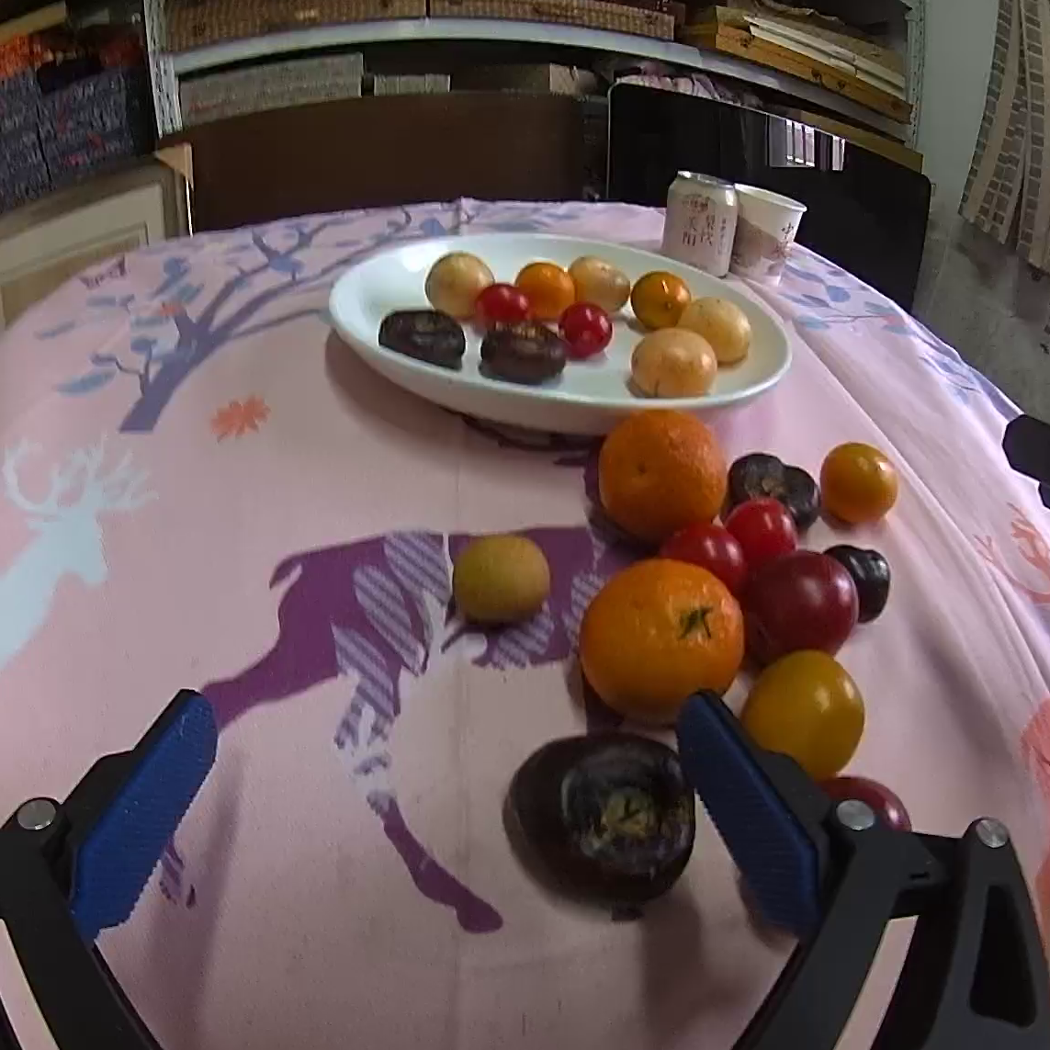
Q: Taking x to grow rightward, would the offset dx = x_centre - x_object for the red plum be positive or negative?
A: Negative.
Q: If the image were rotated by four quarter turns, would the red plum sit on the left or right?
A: Right.
